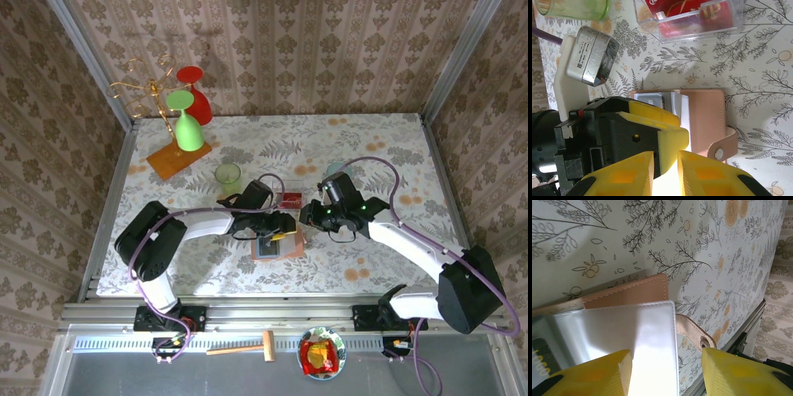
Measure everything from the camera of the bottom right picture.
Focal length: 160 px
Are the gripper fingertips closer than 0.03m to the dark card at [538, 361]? no
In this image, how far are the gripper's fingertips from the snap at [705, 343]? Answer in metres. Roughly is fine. 0.04
